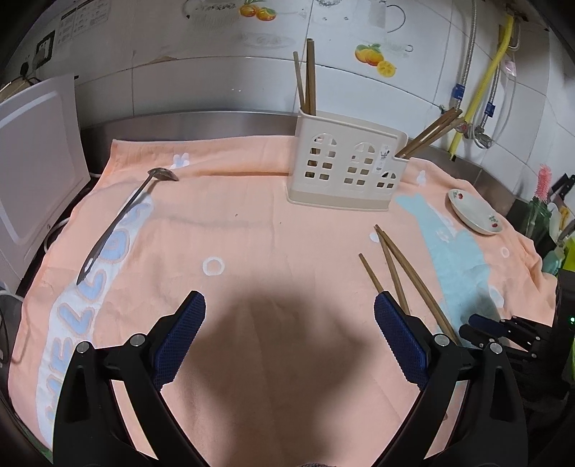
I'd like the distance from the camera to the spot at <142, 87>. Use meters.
0.288
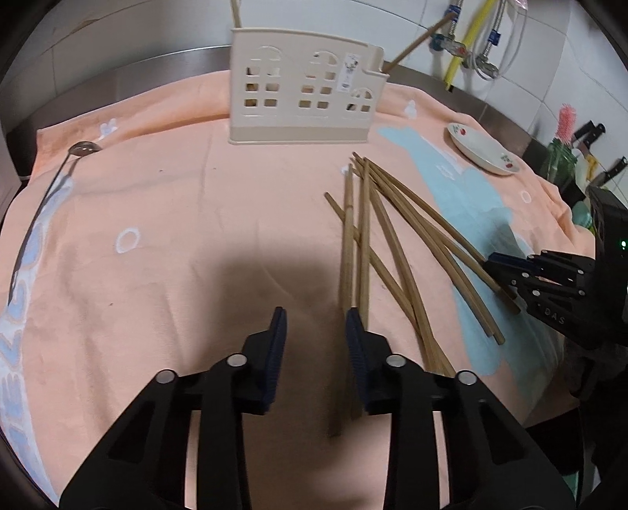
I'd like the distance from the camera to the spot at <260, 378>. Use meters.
0.071
